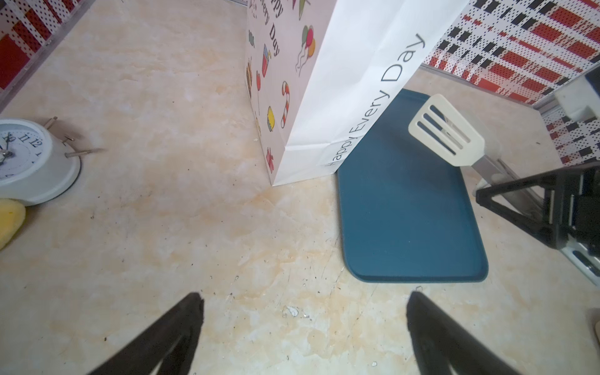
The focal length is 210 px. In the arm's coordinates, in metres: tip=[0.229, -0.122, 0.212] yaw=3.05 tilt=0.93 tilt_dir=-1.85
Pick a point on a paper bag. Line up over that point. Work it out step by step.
Paper bag: at (341, 81)
Spot straight below the gripper: (263, 297)
Error right in the image ≈ 0.033 m
Error up in the image ≈ 0.150 m
Image right, in the arm's axes = (cos(yaw), sin(yaw)) = (cos(3.05), sin(3.05)) = (-0.996, 0.091)
Image up, in the arm's axes = (-sin(yaw), cos(yaw)) = (-0.091, -0.996)
Move = error right × image right + error up × image up = 0.033 × (-0.996, 0.091) + 0.150 × (-0.091, -0.996) = (-0.047, -0.146) m
Target = tip + move = (0.229, -0.122) + (-0.047, -0.146) = (0.182, -0.268) m
Length of the move = √((-0.047)² + (-0.146)²) = 0.153 m
Lined up before moving (within 0.02 m)? 0.153 ≥ 0.02, so no
